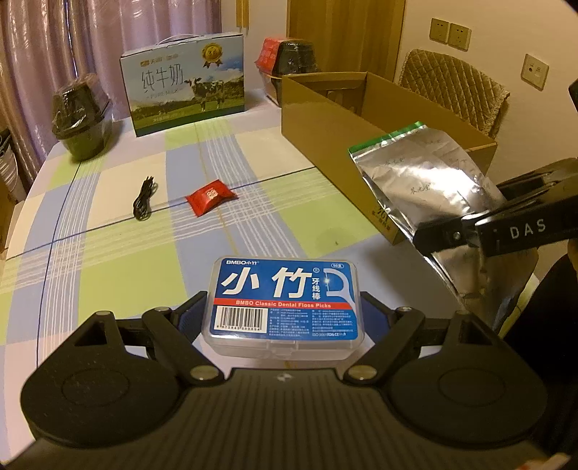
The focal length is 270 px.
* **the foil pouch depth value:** 171mm
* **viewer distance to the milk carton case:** 484mm
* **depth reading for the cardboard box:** 362mm
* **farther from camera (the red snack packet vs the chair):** the chair
